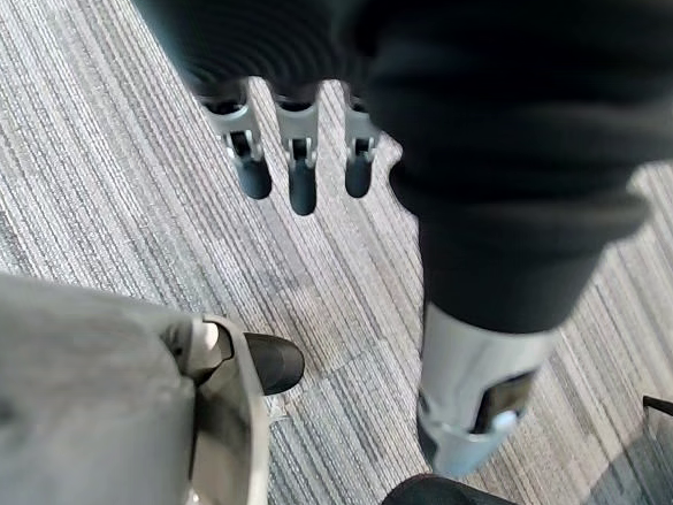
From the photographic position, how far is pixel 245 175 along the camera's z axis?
18.2cm

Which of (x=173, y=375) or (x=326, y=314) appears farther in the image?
(x=326, y=314)

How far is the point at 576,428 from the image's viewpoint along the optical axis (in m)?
0.561

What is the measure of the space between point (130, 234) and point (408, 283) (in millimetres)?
355

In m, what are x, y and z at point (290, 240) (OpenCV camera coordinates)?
(-0.057, -0.015, 0.447)

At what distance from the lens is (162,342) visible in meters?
0.070

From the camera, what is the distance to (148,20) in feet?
0.236

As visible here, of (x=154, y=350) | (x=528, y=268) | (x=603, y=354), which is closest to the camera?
(x=528, y=268)

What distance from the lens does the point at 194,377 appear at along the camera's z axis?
7.4 centimetres

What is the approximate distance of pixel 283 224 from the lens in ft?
1.472

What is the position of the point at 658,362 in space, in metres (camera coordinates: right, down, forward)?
(0.669, 0.229, 0.702)

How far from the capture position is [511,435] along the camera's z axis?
19.88 inches

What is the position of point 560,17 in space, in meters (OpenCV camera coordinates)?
(0.023, -0.024, 0.036)

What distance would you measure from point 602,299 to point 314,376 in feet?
1.967

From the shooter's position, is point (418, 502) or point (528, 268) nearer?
point (528, 268)

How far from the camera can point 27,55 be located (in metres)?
0.383

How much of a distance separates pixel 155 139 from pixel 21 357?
428 millimetres

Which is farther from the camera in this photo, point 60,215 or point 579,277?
point 60,215

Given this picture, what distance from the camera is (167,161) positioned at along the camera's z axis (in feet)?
1.356

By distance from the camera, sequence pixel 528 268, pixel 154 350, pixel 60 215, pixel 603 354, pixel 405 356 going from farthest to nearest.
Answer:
pixel 603 354 > pixel 405 356 > pixel 60 215 > pixel 154 350 > pixel 528 268

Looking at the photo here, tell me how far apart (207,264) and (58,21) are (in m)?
0.314

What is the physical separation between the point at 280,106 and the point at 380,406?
1.367 feet

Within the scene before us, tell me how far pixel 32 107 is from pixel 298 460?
1.554ft
